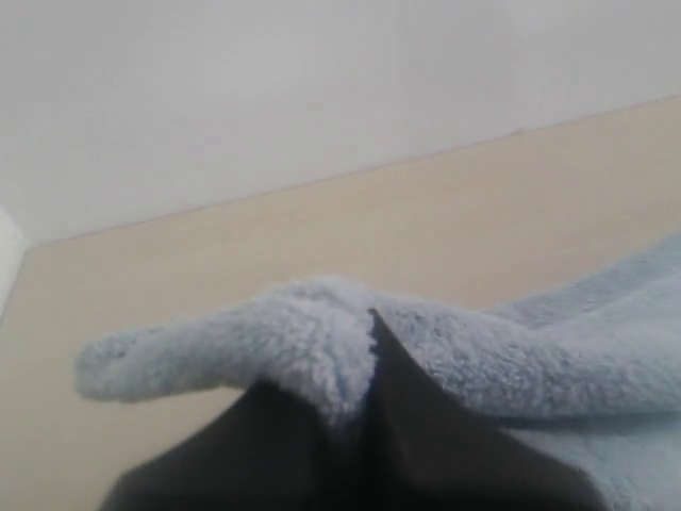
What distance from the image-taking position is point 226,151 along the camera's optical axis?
788 mm

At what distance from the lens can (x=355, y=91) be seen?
762mm

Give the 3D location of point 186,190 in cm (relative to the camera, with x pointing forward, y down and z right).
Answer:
(82.1, -6.5, -23.7)

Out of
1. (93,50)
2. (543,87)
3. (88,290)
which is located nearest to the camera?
(93,50)

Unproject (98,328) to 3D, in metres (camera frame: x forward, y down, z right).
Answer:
(0.680, 0.124, -0.309)

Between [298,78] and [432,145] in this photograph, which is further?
[432,145]

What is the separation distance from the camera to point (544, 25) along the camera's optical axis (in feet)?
2.459

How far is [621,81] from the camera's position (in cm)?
83.1

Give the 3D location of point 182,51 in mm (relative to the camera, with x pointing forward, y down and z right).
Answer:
(685, -234, -203)

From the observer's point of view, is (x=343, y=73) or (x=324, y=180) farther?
(x=324, y=180)

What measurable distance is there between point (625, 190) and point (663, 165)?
8.0 centimetres

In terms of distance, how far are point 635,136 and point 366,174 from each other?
408mm

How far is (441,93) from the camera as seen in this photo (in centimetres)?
78.9

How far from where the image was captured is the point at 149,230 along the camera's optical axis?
828 mm

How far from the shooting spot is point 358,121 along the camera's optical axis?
31.27 inches

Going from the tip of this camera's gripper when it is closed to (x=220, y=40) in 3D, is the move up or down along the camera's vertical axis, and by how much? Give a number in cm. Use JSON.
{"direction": "up", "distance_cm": 28.0}

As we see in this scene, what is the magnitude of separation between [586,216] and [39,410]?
0.699 m

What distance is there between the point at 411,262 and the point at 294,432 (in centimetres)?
61.3

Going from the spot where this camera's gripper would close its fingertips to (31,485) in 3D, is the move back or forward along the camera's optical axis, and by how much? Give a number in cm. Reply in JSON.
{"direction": "forward", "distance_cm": 40.9}

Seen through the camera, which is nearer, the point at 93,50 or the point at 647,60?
the point at 93,50

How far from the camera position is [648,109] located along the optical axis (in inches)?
33.47

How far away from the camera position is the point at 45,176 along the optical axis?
0.766 meters

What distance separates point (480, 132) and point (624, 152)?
0.680ft

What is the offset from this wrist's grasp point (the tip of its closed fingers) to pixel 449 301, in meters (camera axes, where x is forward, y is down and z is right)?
(0.492, 0.050, 0.128)

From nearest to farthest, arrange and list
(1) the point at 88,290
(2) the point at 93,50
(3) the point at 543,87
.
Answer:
(2) the point at 93,50, (1) the point at 88,290, (3) the point at 543,87

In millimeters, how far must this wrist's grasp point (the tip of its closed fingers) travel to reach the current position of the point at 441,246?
580

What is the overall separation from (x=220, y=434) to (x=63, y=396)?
2.095 ft
